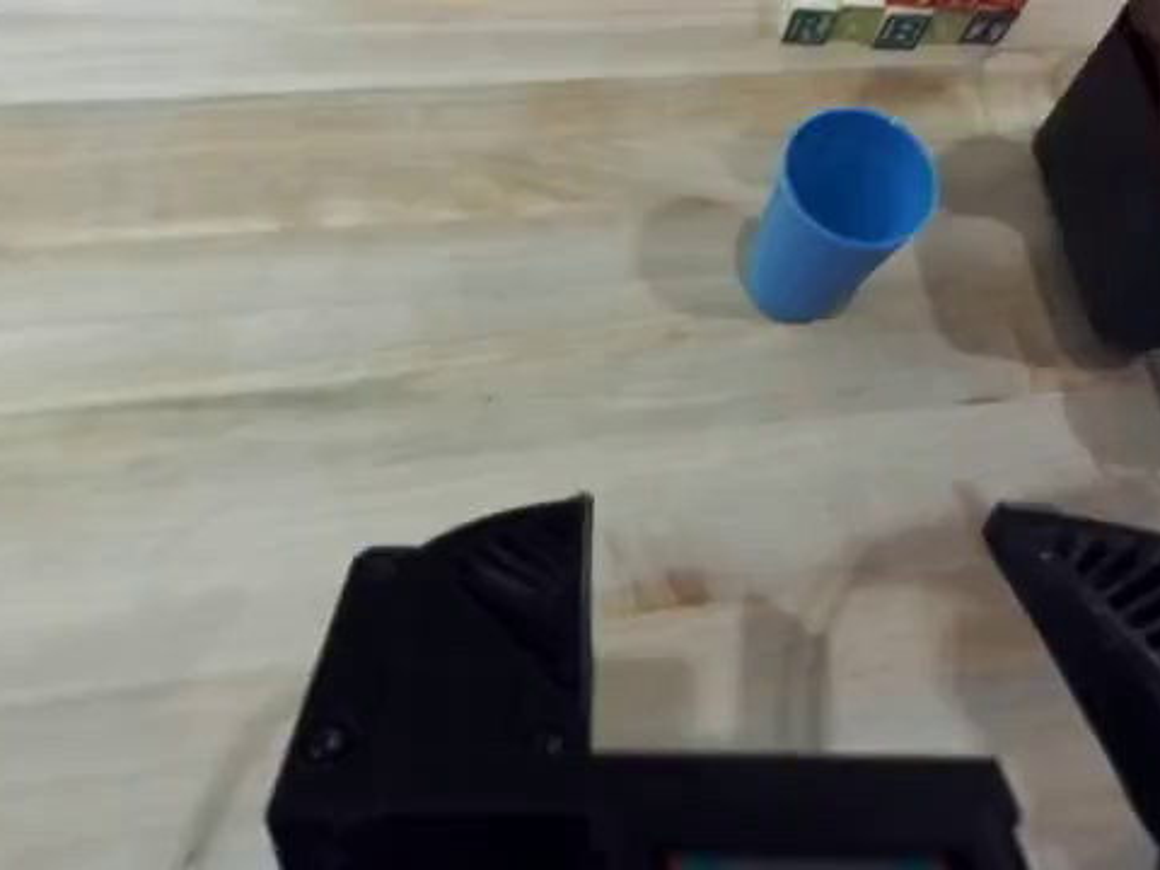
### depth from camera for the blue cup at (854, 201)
47.1 cm

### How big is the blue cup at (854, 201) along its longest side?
11.1 cm

